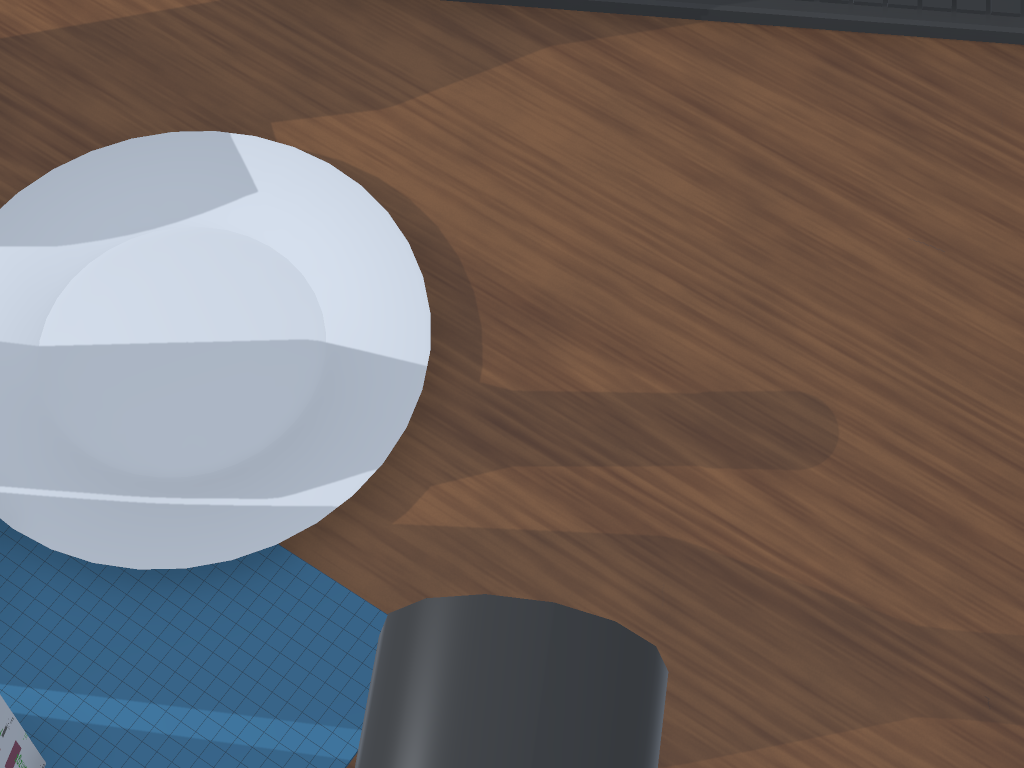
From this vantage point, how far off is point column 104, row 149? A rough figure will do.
1108 mm
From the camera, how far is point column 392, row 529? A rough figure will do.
1017 mm
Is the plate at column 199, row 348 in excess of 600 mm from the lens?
yes
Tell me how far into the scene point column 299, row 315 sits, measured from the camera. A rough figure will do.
1069 mm
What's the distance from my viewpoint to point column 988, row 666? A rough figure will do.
978 mm
